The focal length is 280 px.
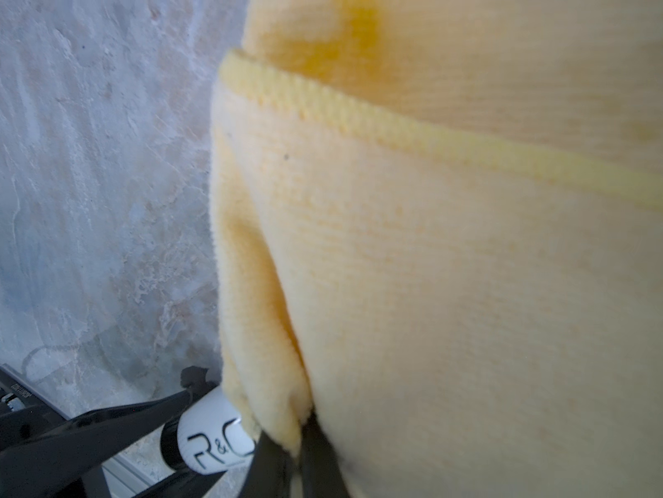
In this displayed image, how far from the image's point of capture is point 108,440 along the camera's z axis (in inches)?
4.17

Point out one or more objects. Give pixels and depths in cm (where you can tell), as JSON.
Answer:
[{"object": "cloth", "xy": [477, 302]}, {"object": "tube", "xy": [214, 435], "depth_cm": 11.0}]

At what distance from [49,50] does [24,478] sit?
0.593ft

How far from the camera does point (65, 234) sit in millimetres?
169

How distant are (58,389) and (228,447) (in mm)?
293

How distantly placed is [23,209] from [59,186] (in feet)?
0.214

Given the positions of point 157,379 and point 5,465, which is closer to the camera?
point 5,465

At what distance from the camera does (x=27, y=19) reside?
0.416 feet

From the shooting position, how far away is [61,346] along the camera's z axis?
0.226 m

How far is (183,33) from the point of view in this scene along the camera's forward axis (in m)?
0.097

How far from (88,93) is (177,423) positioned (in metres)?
0.155

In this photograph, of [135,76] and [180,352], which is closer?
[135,76]

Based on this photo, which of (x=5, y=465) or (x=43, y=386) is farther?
(x=43, y=386)

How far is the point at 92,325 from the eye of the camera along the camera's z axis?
191mm

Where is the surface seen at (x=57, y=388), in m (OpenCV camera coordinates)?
(-0.284, 0.134, 0.259)

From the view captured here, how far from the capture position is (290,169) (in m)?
0.057

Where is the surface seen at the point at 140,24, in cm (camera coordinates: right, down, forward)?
(-7.6, -8.3, 10.3)

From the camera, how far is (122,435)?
109 mm
